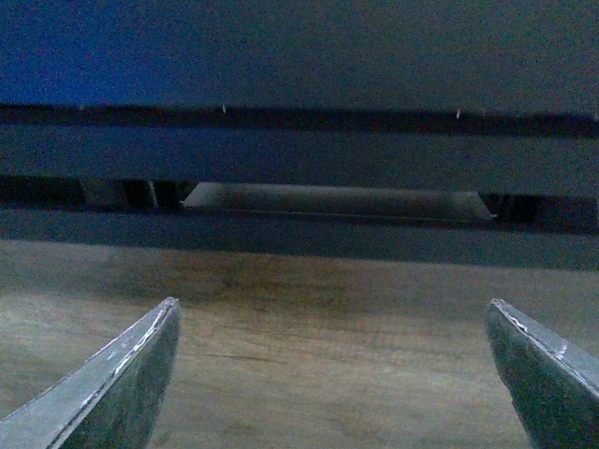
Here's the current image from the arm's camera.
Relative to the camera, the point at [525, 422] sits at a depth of 0.085 m.
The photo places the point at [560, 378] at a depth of 0.074 m.
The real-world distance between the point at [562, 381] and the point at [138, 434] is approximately 0.088 m.
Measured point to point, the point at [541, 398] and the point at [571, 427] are 0.008 m apart.
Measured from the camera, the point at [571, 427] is 0.072 m away.
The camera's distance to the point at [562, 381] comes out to 0.073 m.
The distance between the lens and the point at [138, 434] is 0.079 m.
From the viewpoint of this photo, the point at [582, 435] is 0.070 m away.
